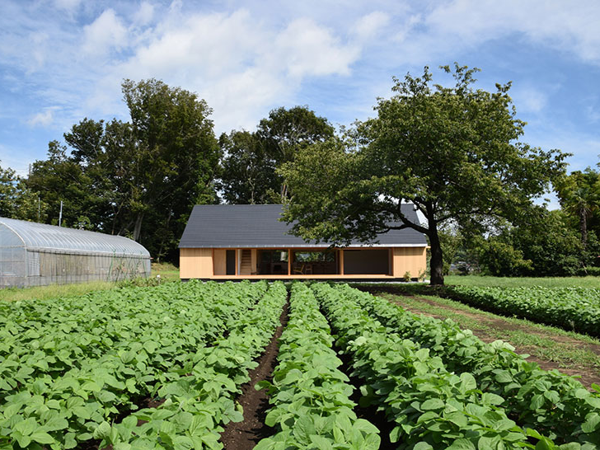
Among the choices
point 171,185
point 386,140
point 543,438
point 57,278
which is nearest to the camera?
point 543,438

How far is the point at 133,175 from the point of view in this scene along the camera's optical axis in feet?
135

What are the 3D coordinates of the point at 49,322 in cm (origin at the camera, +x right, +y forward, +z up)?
(-381, 684, -148)

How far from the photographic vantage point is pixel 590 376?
5740mm

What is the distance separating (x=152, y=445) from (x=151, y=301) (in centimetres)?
750

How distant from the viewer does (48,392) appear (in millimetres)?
3425

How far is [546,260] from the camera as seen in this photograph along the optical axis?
1244 inches

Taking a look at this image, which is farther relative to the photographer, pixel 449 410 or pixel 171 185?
pixel 171 185

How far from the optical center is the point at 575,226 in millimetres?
40595

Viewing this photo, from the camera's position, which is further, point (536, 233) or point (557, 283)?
point (557, 283)

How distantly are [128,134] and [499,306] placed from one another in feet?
126

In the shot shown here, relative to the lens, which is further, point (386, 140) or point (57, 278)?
point (57, 278)

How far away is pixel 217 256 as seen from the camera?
30802mm

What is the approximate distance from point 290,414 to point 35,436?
152cm

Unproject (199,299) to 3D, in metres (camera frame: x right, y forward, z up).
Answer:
(-2.19, 9.82, -1.63)

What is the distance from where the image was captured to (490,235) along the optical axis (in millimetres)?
17909

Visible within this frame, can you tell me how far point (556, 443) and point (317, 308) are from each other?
5.57 m

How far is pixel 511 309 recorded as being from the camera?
37.7ft

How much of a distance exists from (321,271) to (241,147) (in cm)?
2220

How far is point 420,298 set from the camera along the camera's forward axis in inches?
615

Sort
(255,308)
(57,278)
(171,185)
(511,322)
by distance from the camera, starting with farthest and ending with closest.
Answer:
(171,185) > (57,278) > (511,322) > (255,308)

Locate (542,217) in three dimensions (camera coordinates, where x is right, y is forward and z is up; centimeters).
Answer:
(875, 1616, 28)

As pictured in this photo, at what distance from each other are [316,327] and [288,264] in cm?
2452
